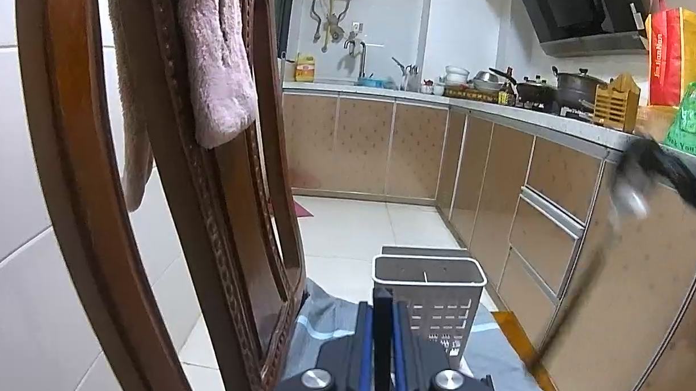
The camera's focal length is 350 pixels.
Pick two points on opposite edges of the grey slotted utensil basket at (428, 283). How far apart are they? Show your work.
Physical span ~ 15.3 cm
Edge pixels: (393, 246), (472, 322)
Apparent span = sqrt((472 - 393)**2 + (322 - 246)**2) = 110 px
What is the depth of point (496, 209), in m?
1.479
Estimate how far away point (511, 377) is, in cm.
45.8
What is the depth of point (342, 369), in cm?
8.7
